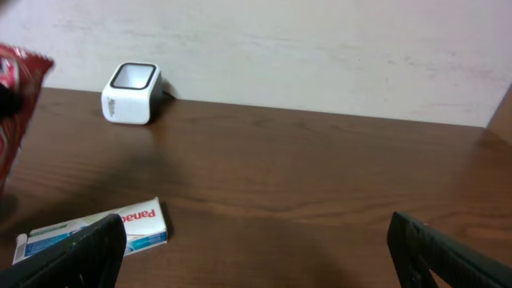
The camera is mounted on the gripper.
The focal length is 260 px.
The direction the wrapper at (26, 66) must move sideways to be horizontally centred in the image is right.
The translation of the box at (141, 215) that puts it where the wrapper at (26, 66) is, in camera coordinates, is 0.080 m to the left, 0.141 m up and 0.046 m back.
